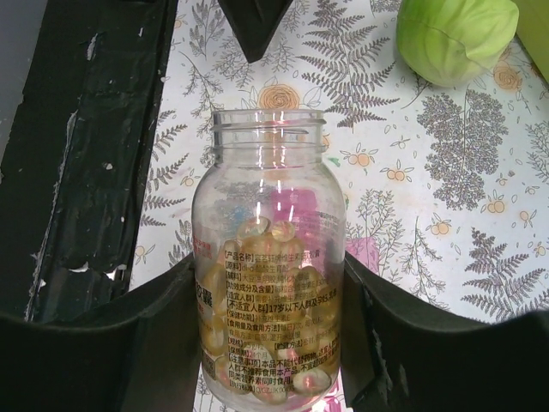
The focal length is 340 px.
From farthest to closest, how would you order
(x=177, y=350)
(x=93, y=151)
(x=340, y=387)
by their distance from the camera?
(x=93, y=151) > (x=340, y=387) > (x=177, y=350)

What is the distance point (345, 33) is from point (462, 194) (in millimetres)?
202

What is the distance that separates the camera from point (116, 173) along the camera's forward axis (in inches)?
12.03

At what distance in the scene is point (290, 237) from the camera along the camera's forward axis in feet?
0.319

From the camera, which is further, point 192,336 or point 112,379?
point 192,336

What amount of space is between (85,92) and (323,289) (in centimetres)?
32.6

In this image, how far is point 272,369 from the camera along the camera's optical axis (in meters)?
0.101

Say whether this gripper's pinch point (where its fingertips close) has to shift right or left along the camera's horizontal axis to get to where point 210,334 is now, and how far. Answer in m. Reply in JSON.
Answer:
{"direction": "left", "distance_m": 0.019}

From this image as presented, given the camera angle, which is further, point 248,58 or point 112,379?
point 248,58

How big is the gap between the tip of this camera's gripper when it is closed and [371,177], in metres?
0.191

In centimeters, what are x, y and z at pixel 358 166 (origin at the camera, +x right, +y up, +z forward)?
(7.8, 4.0, 31.3)

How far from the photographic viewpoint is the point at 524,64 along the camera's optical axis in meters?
0.349

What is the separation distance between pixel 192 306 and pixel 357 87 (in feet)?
0.963

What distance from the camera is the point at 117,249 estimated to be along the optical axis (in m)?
0.289

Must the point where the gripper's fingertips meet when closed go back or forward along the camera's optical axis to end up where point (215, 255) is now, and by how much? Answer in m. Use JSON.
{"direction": "back", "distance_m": 0.048}

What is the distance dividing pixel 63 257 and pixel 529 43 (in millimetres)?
490

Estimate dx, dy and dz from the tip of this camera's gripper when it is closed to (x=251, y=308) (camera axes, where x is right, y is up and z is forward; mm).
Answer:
(-5, -10, -51)

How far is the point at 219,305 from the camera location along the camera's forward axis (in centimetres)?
10.2

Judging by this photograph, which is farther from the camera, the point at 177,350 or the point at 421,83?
the point at 421,83

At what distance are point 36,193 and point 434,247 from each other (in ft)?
1.165

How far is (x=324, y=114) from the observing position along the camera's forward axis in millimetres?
325

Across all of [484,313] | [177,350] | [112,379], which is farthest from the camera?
[484,313]

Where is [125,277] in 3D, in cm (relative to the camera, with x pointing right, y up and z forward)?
(-12.6, -5.7, 28.3)

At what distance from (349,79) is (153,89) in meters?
0.194

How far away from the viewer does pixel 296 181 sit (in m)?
0.098

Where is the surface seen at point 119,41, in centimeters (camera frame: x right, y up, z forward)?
(-15.8, 17.1, 34.0)

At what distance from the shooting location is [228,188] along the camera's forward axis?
9.9 cm
